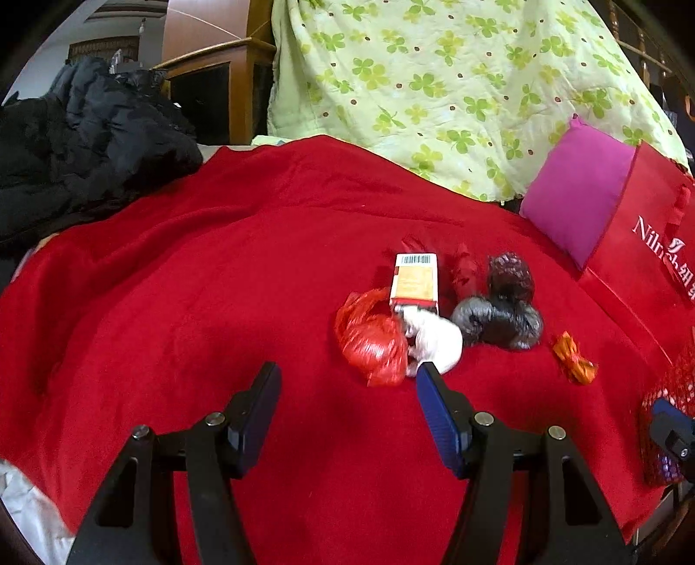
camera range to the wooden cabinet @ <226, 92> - 24.1 in
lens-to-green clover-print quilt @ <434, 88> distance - 26.2 in
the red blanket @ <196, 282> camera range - 11.7 in
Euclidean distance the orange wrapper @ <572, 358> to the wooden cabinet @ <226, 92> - 42.3 in
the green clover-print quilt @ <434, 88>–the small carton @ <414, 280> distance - 33.0 in
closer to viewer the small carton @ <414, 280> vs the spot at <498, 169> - the small carton @ <414, 280>
